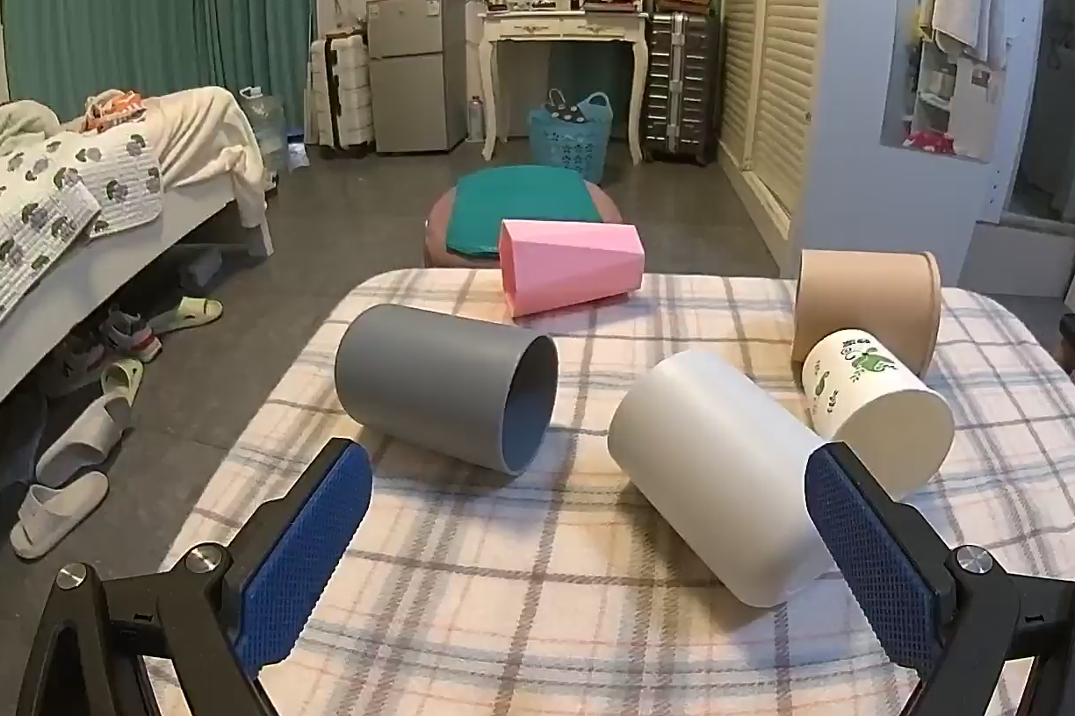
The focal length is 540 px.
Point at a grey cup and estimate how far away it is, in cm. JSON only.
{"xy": [457, 387], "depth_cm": 23.3}
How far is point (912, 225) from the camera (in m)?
1.35
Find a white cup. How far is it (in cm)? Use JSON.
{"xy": [867, 398], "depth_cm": 21.3}
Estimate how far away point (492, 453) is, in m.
0.23
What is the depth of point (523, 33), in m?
2.22
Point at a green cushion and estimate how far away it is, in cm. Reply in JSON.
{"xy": [491, 196], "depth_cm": 72.1}
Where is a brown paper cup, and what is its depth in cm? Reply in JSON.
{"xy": [891, 296], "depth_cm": 28.3}
